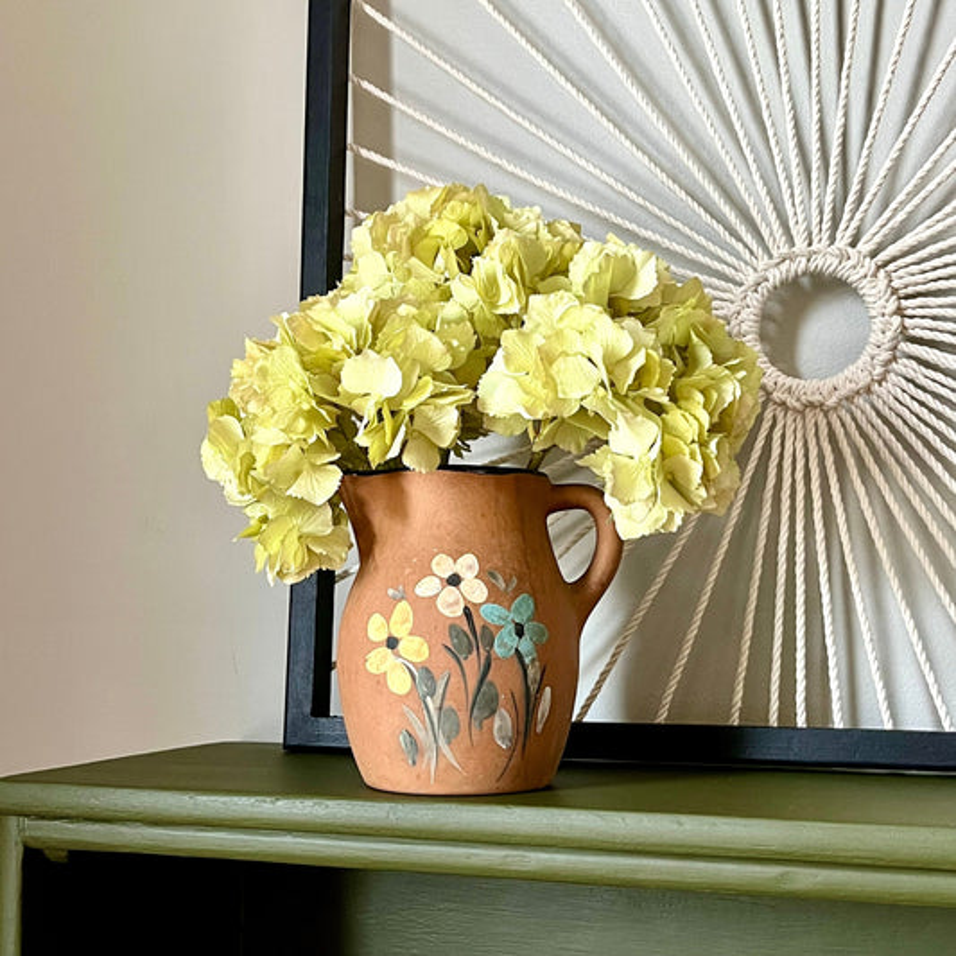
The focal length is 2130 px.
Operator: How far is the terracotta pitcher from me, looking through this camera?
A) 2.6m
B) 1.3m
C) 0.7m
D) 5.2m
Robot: B
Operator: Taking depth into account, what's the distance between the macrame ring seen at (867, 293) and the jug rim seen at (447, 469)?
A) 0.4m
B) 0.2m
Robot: A
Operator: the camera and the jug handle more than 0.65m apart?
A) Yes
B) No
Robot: A
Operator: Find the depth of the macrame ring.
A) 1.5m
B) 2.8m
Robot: A
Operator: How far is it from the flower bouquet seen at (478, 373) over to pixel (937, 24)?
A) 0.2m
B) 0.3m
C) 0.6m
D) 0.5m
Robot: D
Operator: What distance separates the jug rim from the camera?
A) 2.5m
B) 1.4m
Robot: B
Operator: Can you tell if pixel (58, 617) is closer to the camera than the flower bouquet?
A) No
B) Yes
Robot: A
